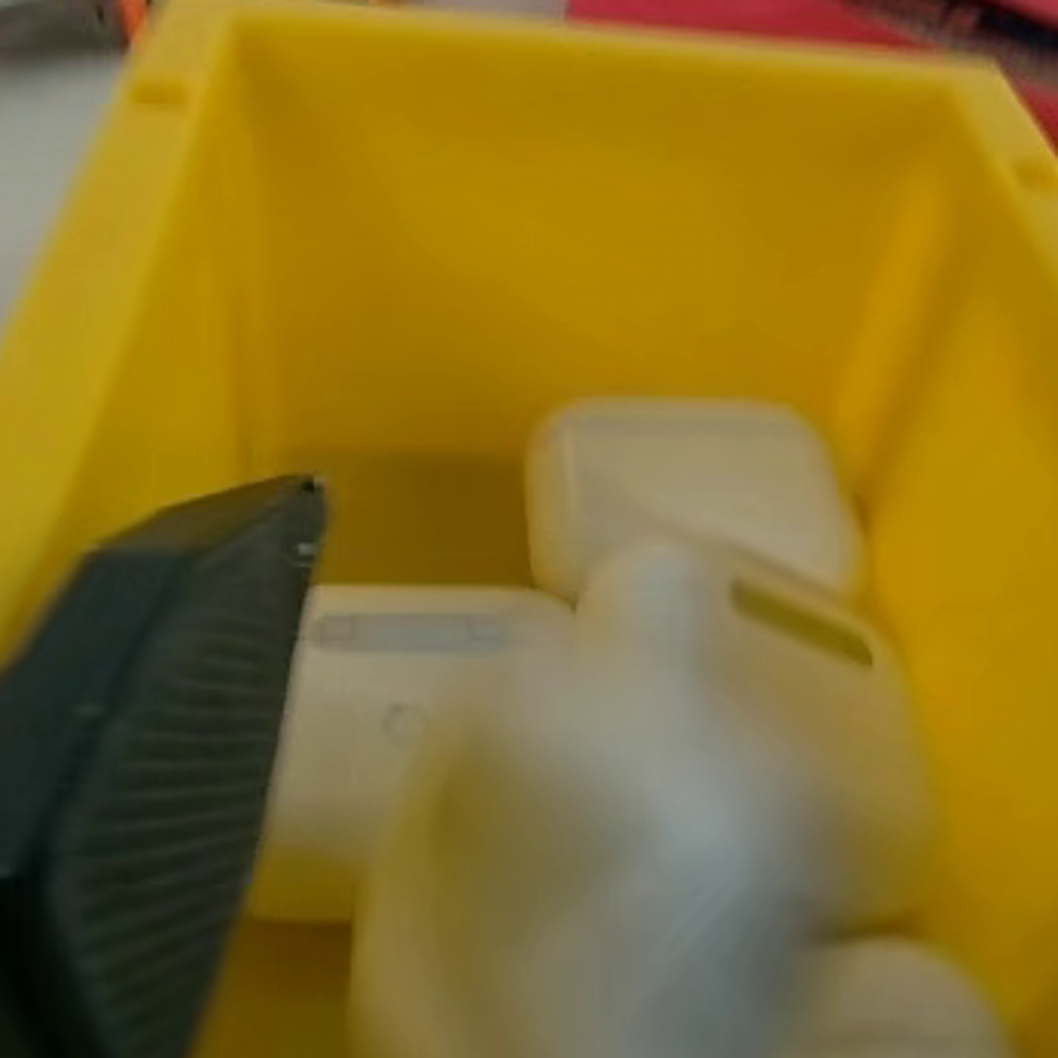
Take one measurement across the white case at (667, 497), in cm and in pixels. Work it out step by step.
True size ~ 4.9 cm
Edges: (528, 499), (842, 495)
Size in the image = sqrt((842 - 528)**2 + (499 - 495)**2) = 314 px
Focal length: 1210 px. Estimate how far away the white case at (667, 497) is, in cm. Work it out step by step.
Distance = focal length * true size / size in the image = 1210 * 4.9 / 314 = 18.9 cm
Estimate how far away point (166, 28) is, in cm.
16.3
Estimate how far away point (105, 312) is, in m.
0.123
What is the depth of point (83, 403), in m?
0.114
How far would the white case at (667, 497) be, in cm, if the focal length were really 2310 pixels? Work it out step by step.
Distance = focal length * true size / size in the image = 2310 * 4.9 / 314 = 36.0 cm
